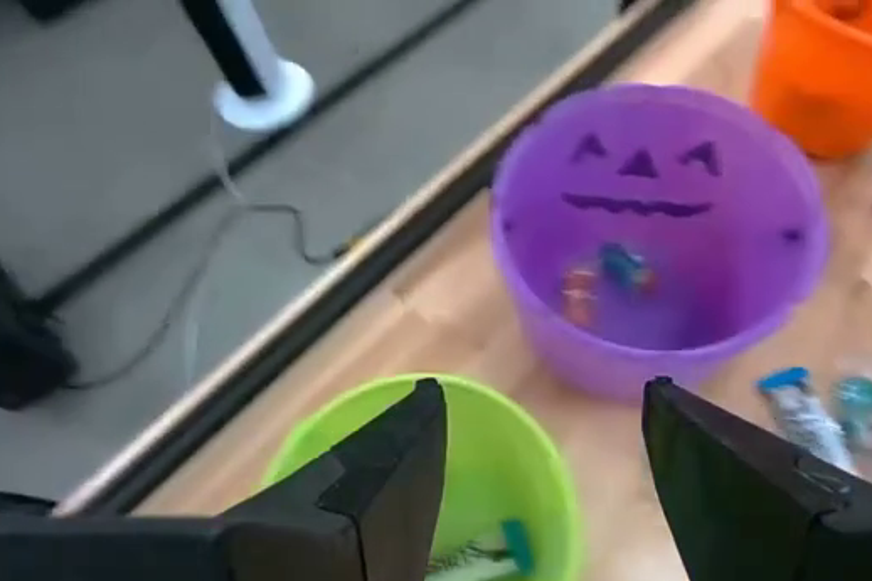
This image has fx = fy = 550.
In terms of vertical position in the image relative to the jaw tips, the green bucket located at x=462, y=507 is further down.
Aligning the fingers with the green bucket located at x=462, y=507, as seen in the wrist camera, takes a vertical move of 6.8 inches down.
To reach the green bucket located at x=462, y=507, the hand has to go left.
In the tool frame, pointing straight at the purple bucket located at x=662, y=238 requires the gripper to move down.
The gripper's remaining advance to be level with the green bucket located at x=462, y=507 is 6.9 inches.
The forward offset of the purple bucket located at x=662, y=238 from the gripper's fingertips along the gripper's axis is 12.0 inches.
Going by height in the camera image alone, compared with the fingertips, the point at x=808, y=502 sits lower.
